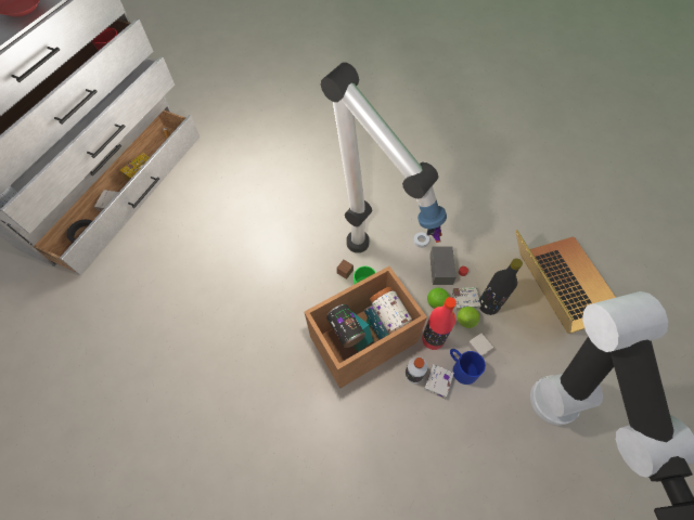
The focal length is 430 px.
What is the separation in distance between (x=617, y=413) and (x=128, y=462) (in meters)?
1.483

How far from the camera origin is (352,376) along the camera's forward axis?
1.345m

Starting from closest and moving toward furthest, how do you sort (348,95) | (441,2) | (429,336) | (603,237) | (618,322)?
(618,322)
(348,95)
(429,336)
(603,237)
(441,2)

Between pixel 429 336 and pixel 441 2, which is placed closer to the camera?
pixel 429 336

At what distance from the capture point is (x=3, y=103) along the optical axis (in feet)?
4.067

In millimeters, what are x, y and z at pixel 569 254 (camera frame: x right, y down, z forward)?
(822, -22, 1602)

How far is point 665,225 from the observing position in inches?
65.86

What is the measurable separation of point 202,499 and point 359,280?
831mm

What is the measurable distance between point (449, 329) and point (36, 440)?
129.1 cm

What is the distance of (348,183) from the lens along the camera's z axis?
133.3 centimetres

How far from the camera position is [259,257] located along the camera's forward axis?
1.626 meters

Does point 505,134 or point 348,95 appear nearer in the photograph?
point 348,95

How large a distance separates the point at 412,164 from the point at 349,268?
0.545m

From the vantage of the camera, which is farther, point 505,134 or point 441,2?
point 441,2

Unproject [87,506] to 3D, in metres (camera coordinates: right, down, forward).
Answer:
(-0.734, 0.697, 1.228)

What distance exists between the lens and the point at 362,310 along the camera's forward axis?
1.499m

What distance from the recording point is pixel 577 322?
4.823 ft

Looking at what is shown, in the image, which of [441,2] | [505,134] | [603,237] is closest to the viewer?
[603,237]

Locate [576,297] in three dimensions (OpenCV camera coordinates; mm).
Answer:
(799, 130, 1514)

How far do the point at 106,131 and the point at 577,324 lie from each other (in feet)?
5.671

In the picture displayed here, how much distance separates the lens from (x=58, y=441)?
4.311ft

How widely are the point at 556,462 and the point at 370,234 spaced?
0.953m

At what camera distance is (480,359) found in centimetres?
134.0
